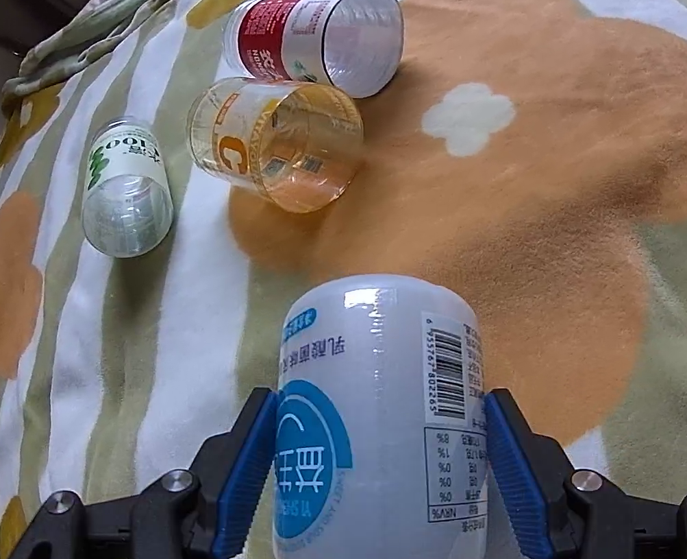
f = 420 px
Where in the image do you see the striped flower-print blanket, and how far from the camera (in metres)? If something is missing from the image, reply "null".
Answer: [616, 152], 0.14 metres
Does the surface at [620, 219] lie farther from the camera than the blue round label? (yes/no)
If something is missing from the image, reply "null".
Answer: yes
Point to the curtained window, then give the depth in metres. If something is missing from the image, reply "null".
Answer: null
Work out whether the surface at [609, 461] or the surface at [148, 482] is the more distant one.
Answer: the surface at [148, 482]
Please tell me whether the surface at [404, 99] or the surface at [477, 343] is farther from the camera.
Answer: the surface at [404, 99]
